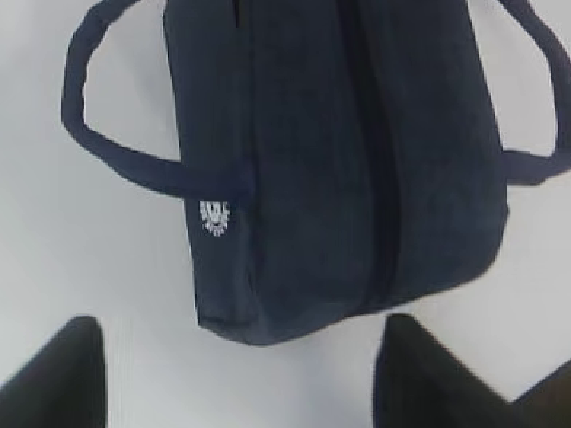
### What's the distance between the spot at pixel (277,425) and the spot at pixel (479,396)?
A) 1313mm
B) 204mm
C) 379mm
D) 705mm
C)

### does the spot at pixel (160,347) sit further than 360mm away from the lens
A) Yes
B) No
A)

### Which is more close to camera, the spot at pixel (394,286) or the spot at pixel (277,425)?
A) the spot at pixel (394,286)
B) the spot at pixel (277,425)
A)

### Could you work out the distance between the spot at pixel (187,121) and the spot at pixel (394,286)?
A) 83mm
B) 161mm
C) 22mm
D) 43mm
B)

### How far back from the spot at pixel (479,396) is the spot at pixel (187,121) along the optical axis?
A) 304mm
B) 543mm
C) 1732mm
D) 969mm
A)

